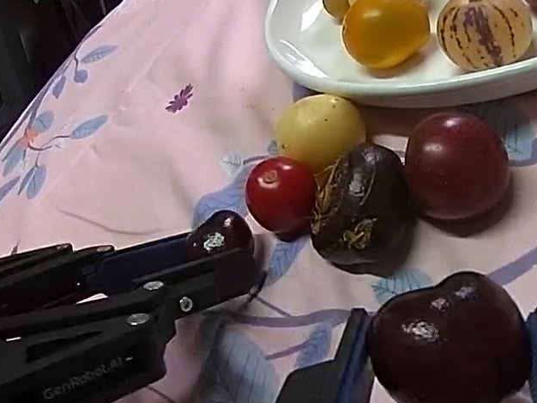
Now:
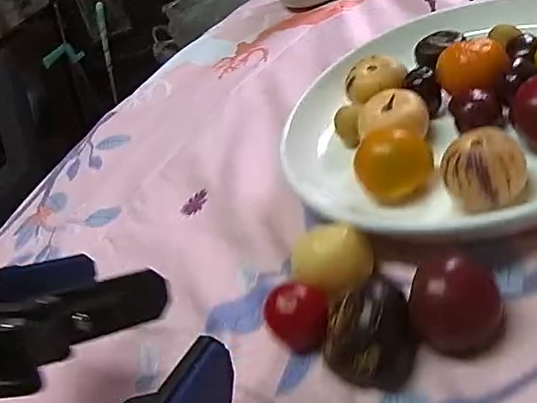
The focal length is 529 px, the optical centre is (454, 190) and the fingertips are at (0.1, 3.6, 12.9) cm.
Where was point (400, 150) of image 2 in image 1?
[392, 12]
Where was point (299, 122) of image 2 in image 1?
[285, 0]
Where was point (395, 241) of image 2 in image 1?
[390, 109]
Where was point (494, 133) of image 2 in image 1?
out of view
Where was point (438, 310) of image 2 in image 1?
[438, 170]
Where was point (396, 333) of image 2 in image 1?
[391, 206]
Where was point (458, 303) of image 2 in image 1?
[460, 162]
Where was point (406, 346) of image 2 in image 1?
[402, 222]
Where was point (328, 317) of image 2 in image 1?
[317, 194]
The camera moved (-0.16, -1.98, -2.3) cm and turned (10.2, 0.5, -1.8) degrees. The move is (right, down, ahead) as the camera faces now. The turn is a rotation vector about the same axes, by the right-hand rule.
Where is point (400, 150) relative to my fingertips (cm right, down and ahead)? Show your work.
Same point in image 1: (392, 12)
Lens distortion: too large to triangulate
Depth by eye ≈ 27.5 cm
Right of the camera = (x - centre x) * depth / focal length = (400 - 454) * 27.5 / 529 = -2.8 cm
Down from the camera = (y - centre y) * depth / focal length = (150 - 190) * 27.5 / 529 = -2.1 cm
Offset = (right, down, depth) - fingertips = (-2.8, -2.1, 27.5) - (0.1, 3.6, 12.9) = (-2.9, -5.7, 14.6) cm
Between the fingers? no
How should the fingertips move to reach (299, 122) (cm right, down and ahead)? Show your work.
Same point in image 1: (285, 0)
Lens distortion: too large to triangulate
Depth by eye ≈ 34.1 cm
Right of the camera ≈ -10.3 cm
Down from the camera ≈ -4.6 cm
Offset = (right, down, depth) - fingertips = (-10.3, -4.6, 34.1) - (0.1, 3.6, 12.9) = (-10.4, -8.2, 21.2) cm
Between the fingers? no
